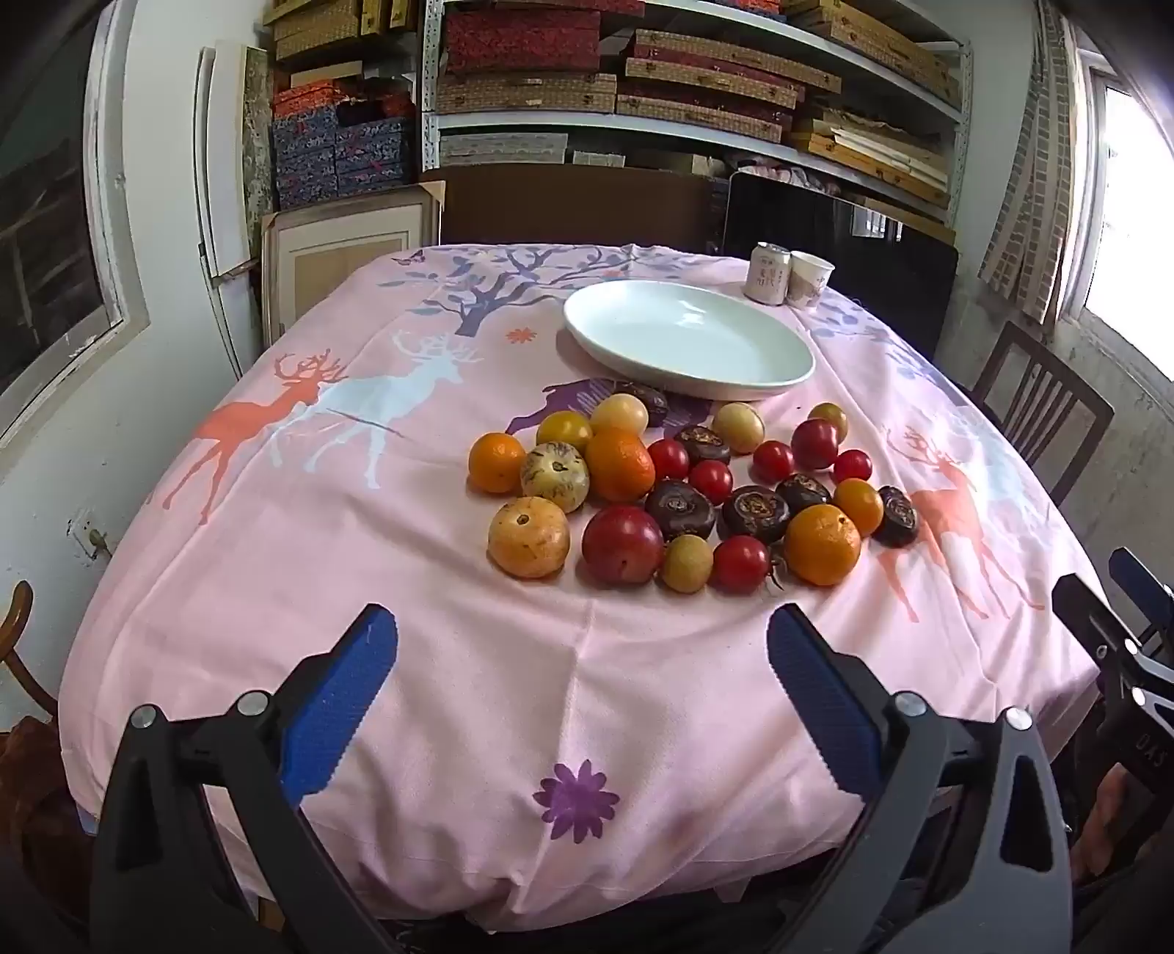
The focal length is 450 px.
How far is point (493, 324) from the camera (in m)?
0.472
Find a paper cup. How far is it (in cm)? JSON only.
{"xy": [808, 269], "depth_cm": 56.8}
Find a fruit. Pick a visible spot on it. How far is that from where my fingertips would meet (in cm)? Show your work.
Where the fingertips would meet: at (579, 601), depth ≈ 13.1 cm
Fruit: at (527, 531), depth ≈ 22.1 cm
Ahead = object depth - fingertip depth = 22.1 - 13.1 = 9.0 cm
Right of the fingertips ≈ -2.6 cm
Down from the fingertips ≈ -1.1 cm
Total distance = sqrt(ahead^2 + right^2 + down^2) = sqrt(9.0^2 + (-2.6)^2 + (-1.1)^2) = 9.4 cm
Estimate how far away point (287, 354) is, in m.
0.395
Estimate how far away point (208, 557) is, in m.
0.203
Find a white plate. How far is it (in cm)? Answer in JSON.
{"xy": [698, 343], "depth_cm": 45.7}
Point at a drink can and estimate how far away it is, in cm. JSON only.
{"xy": [768, 273], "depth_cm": 58.6}
